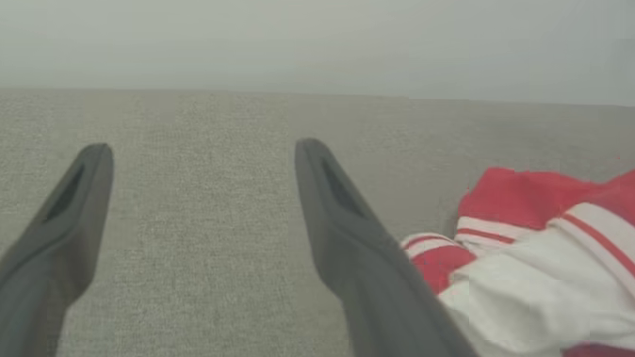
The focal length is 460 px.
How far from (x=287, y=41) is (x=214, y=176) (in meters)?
0.351

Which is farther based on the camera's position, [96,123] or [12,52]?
[12,52]

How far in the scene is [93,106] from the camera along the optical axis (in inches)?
14.43

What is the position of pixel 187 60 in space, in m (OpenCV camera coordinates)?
(-0.172, -0.156, 0.586)

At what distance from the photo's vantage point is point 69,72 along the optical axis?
54.4cm

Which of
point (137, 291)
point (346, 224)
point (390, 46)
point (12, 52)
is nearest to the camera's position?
point (346, 224)

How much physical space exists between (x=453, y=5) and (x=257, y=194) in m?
0.482

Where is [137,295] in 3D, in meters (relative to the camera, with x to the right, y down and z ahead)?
(-0.091, 0.060, 0.229)

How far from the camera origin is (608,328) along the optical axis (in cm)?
20.3

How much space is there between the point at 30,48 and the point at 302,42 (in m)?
0.357

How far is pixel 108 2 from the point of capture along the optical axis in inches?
19.96

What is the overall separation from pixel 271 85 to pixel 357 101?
20.9 centimetres

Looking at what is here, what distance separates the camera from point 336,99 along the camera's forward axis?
46.8 cm

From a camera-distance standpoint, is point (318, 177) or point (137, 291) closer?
point (318, 177)

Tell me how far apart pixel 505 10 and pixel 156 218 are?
0.608 metres

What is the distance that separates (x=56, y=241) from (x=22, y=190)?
24.0 cm

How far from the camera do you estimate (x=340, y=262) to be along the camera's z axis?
8.5cm

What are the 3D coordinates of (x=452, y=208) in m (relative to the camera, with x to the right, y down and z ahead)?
(0.090, 0.020, 0.345)

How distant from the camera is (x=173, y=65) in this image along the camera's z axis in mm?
584

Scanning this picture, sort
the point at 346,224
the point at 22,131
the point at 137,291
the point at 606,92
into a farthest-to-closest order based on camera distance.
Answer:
the point at 606,92
the point at 22,131
the point at 137,291
the point at 346,224

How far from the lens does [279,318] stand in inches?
9.47

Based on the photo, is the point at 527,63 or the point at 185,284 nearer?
the point at 185,284

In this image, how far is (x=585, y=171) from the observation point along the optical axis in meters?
0.430
